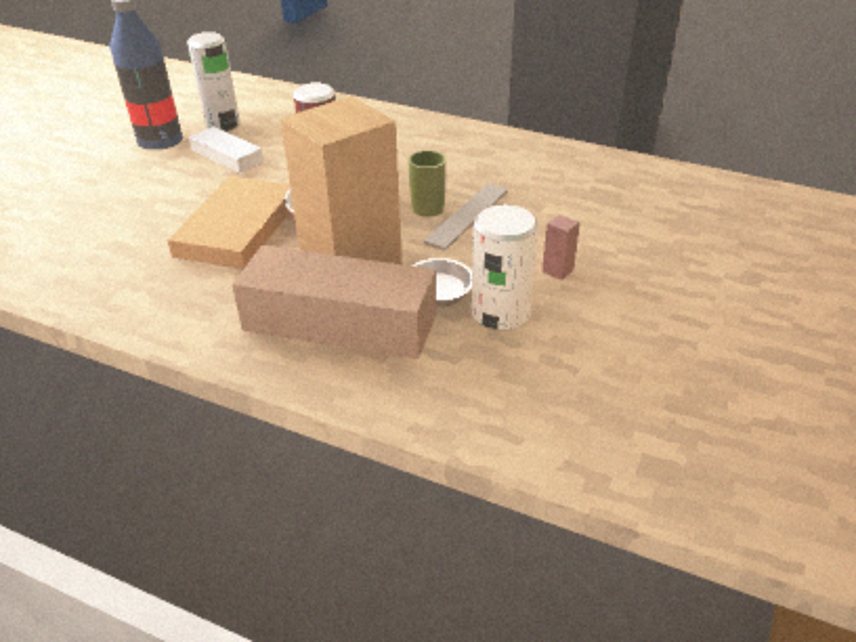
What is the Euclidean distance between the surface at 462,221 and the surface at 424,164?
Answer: roughly 9.2 centimeters
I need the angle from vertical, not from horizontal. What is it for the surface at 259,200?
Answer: roughly 90°
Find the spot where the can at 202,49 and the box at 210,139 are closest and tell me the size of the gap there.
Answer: roughly 2.2 centimeters
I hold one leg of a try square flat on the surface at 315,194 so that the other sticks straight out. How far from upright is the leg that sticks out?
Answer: roughly 90°
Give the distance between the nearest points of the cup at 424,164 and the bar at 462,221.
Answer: roughly 1.9 centimeters
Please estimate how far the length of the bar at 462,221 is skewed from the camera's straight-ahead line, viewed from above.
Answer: roughly 33°
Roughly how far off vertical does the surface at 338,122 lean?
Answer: roughly 90°
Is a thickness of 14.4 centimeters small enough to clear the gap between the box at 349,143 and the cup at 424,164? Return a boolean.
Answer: false
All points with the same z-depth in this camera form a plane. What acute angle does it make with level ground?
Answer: roughly 51°
